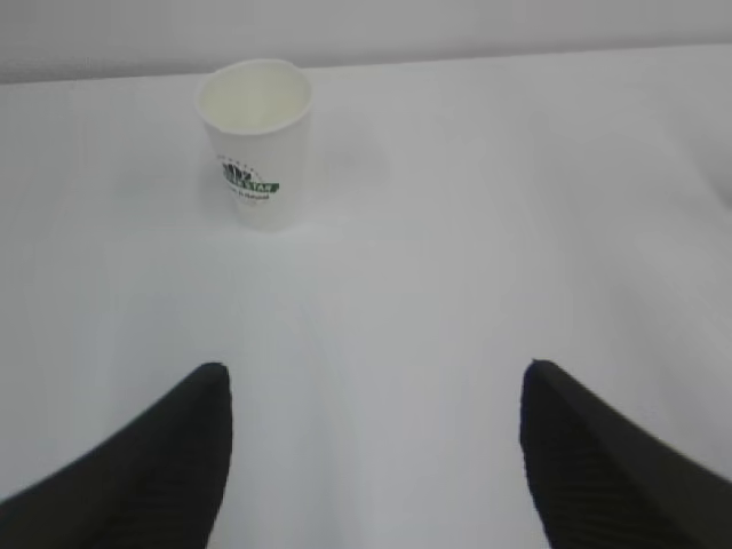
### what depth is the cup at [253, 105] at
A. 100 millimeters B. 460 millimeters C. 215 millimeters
B. 460 millimeters

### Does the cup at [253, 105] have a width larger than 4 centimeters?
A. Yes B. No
A. Yes

